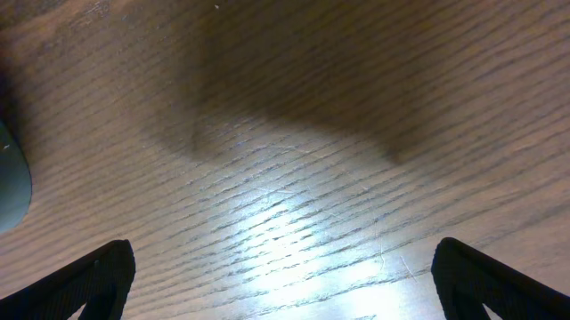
Q: Estimate the distance from the camera to the point at <85, 42>. Round it. Use a full sentence.
A: The point at <85, 42> is at a depth of 0.13m.
Q: How far does the point at <391, 116> lie from the point of view of this shot? Round it. Use a full sentence.
A: The depth at the point at <391, 116> is 0.12m.
Q: How much distance separates the camera from the point at <185, 46>? Round it. Use a full sentence.
A: The camera sees the point at <185, 46> at a depth of 0.12m.
Q: Given 0.07m, is the point at <348, 105> nearer the camera than that?
A: No.
Q: The point at <80, 124> is how far from the camera? Round it. Use a full sentence.
A: The point at <80, 124> is at a depth of 0.14m.
Q: How far away does the point at <302, 283> sit from the point where this was shot? Round it. Use a full sentence.
A: The point at <302, 283> lies at roughly 0.15m from the camera.
